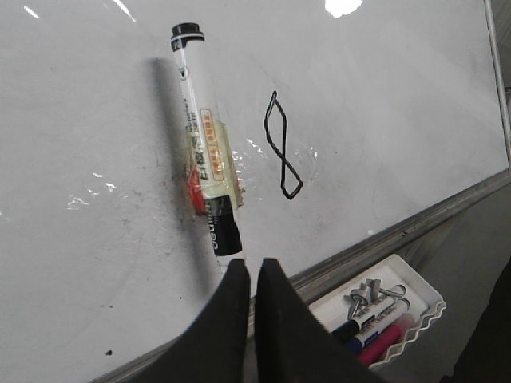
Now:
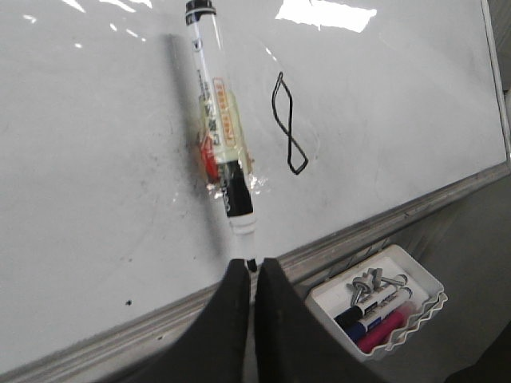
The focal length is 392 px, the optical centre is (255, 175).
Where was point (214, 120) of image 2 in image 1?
[201, 153]
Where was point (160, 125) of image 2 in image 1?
[143, 158]
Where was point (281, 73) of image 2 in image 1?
[275, 92]
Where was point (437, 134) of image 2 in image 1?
[437, 146]
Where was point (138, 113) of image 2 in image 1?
[120, 147]
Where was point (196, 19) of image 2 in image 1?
[183, 45]
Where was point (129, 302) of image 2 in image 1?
[110, 352]
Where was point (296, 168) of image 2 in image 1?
[290, 193]
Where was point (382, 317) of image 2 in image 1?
[380, 332]
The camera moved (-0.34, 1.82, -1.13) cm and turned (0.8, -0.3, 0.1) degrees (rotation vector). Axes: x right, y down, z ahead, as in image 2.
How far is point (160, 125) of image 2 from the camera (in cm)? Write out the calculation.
Same point in image 1: (143, 158)
Lens distortion: small
With the camera's turn undone = (143, 158) rotated by (-0.8, 0.3, -0.1) degrees = (145, 164)
Disparity in y = 164 - 125 = 39 px
Pixels from centre = 164 - 175 = -11 px
Depth = (focal length * move down - pixels from centre * move ahead) / disparity = (392 * 1.82 - (-11) * (-1.13)) / 39 = (713.44 - 12.43) / 39 = 701.01 / 39 = 18.0 cm
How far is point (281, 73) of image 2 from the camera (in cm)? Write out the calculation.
Same point in image 1: (275, 92)
Lens distortion: small
With the camera's turn undone = (275, 92) rotated by (-0.8, 0.3, -0.1) degrees = (277, 98)
Disparity in y = 98 - 73 = 25 px
Pixels from centre = 98 - 175 = -77 px
Depth = (focal length * move down - pixels from centre * move ahead) / disparity = (392 * 1.82 - (-77) * (-1.13)) / 25 = (713.44 - 87.01) / 25 = 626.43 / 25 = 25.1 cm
